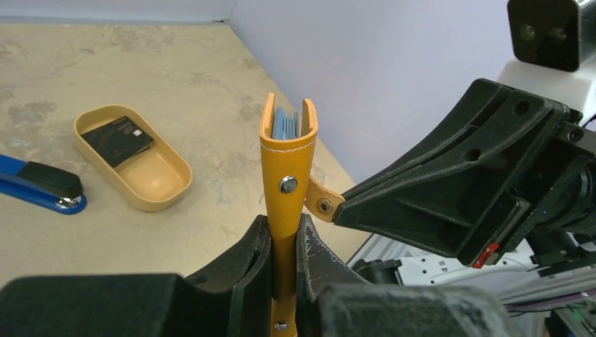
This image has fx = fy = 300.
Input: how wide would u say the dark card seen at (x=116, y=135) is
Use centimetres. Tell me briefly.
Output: The dark card seen at (x=116, y=135) is roughly 8 cm across.
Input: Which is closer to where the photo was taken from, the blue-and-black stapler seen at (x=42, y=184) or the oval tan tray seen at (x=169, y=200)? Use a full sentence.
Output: Measured from the camera, the closer of the blue-and-black stapler seen at (x=42, y=184) and the oval tan tray seen at (x=169, y=200) is the blue-and-black stapler.
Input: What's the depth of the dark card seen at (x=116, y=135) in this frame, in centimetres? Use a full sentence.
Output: The dark card seen at (x=116, y=135) has a depth from the camera of 48 cm.
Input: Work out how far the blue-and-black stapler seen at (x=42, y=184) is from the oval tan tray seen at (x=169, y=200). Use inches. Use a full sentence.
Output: The direct distance between the blue-and-black stapler seen at (x=42, y=184) and the oval tan tray seen at (x=169, y=200) works out to 6 in.
